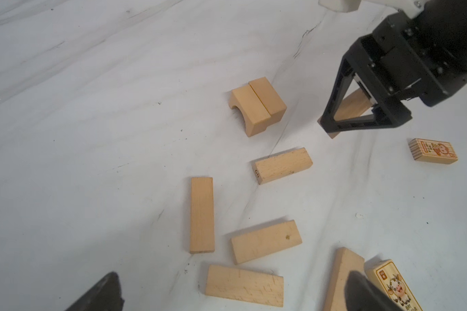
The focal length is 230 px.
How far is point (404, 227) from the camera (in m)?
0.29
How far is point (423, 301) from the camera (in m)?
0.25
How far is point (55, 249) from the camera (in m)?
0.22
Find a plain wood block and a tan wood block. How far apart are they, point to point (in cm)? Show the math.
Plain wood block: at (201, 214), depth: about 24.6 cm
Tan wood block: at (288, 163), depth: about 29.2 cm
Offset across the image: about 11.5 cm
Depth offset = 29.2 - 24.6 = 4.6 cm
Straight-line distance = sqrt(offset across the image^2 + depth offset^2) = sqrt(11.5^2 + 4.6^2) = 12.4 cm
